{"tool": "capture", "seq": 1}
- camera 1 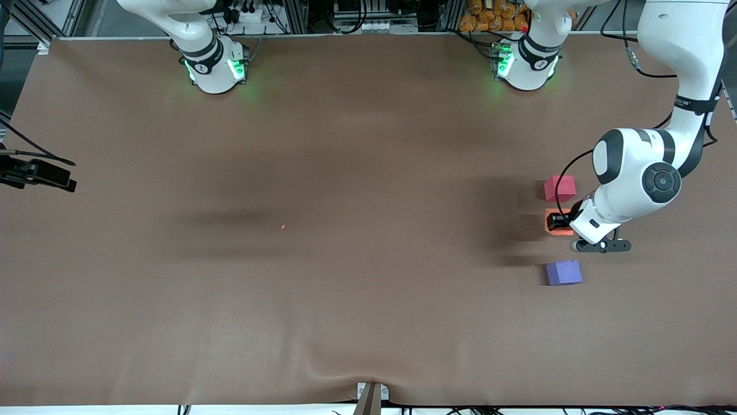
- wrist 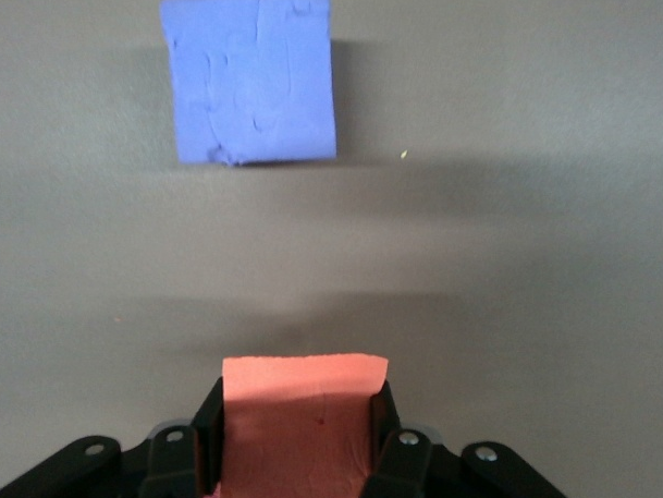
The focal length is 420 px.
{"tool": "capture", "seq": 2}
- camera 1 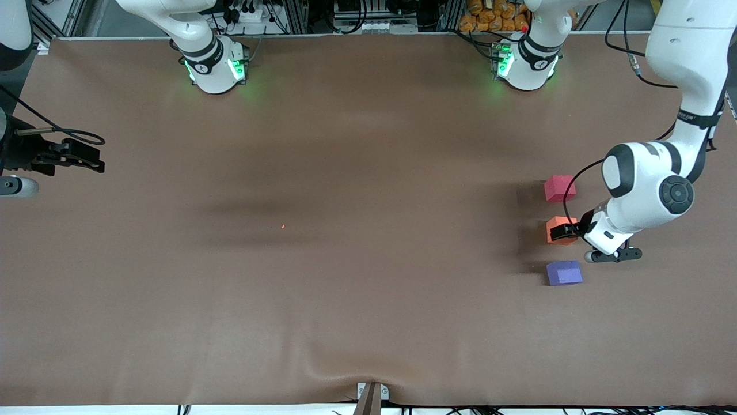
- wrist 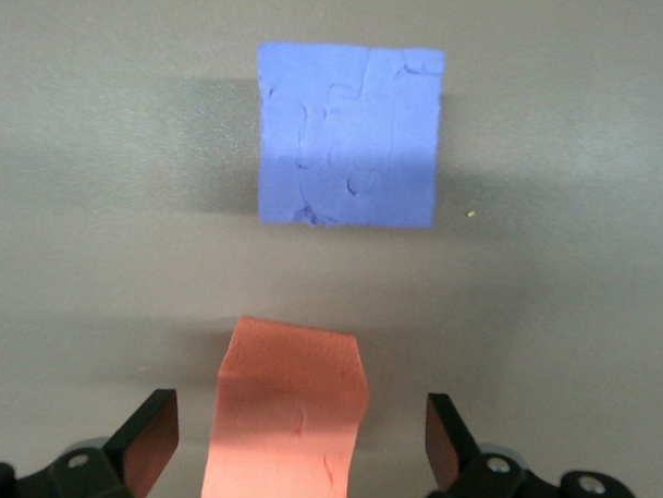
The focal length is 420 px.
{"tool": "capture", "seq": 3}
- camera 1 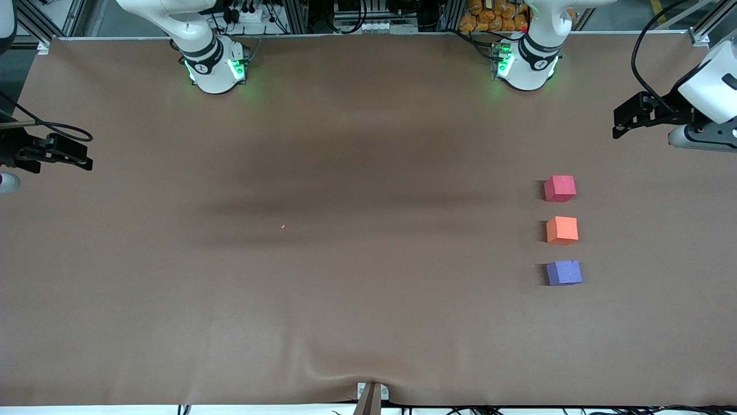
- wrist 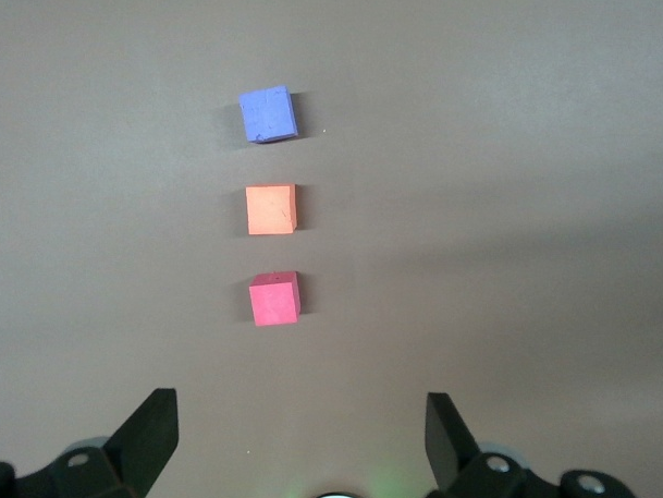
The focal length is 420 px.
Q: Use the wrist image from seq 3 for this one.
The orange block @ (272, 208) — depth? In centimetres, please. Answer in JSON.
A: {"value_cm": 55.8}
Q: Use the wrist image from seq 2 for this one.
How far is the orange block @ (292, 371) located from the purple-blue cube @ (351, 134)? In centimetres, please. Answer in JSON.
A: {"value_cm": 9.7}
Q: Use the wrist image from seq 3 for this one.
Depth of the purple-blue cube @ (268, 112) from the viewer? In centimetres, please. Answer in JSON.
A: {"value_cm": 53.5}
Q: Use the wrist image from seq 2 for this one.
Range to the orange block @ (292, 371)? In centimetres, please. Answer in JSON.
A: {"value_cm": 17.3}
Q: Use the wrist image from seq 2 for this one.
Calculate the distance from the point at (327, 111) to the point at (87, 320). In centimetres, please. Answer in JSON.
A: {"value_cm": 16.1}
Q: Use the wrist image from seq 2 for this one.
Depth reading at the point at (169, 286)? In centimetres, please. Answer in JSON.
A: {"value_cm": 20.8}
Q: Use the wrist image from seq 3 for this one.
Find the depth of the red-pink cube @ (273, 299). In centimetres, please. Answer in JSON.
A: {"value_cm": 58.6}
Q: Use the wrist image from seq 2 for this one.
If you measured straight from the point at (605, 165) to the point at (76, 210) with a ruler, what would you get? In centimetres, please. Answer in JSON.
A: {"value_cm": 25.9}
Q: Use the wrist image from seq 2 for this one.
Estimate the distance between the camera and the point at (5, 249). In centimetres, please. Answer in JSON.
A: {"value_cm": 19.9}
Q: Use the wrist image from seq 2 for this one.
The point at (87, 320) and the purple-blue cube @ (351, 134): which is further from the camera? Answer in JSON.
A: {"value": "point at (87, 320)"}
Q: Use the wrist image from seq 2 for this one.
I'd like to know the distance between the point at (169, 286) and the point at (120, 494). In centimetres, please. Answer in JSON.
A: {"value_cm": 13.2}
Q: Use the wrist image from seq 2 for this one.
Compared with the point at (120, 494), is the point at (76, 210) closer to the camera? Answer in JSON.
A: {"value": false}
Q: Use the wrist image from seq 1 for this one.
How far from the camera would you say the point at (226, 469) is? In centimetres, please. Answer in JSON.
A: {"value_cm": 12.8}
